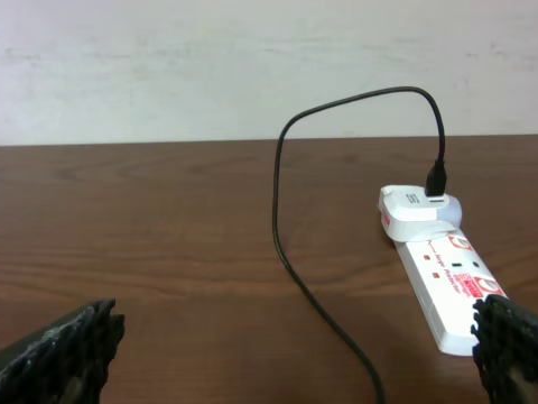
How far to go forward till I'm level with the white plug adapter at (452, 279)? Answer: 17.0 centimeters
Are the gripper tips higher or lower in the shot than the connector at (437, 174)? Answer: lower
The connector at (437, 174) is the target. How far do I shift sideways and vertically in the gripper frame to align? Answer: right 13.8 centimeters and down 4.8 centimeters
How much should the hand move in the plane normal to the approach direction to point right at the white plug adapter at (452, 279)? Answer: right 13.3 centimeters and down 11.0 centimeters
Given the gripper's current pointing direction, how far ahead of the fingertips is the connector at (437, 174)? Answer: 24.7 centimeters
